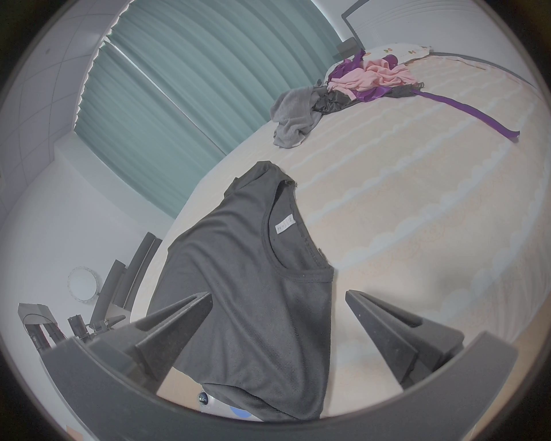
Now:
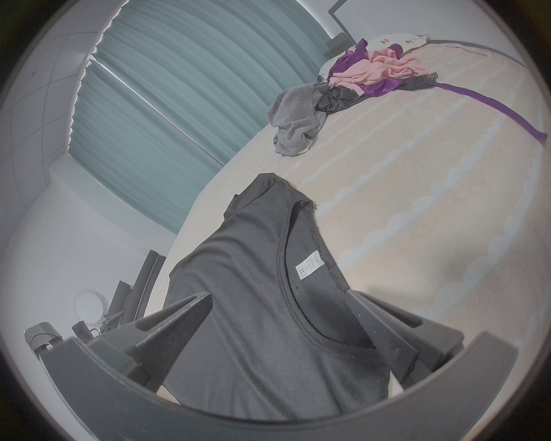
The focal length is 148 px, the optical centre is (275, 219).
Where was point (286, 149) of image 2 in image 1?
[282, 142]
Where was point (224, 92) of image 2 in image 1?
[234, 84]
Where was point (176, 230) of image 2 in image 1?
[174, 214]
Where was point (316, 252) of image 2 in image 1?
[290, 215]
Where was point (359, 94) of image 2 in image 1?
[351, 99]
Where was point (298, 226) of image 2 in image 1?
[281, 199]
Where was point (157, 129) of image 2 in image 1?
[165, 114]
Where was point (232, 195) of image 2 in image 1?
[233, 177]
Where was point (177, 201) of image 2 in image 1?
[178, 185]
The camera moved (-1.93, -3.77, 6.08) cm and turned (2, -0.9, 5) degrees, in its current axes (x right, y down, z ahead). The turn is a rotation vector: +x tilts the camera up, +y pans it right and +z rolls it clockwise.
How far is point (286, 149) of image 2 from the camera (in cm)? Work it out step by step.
Match in image 1: (282, 142)
Lens distortion: too large to triangulate
Depth by eye ≈ 34.2 cm
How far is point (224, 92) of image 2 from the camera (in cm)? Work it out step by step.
Match in image 1: (234, 84)
Lens distortion: too large to triangulate
Depth by eye ≈ 107.6 cm
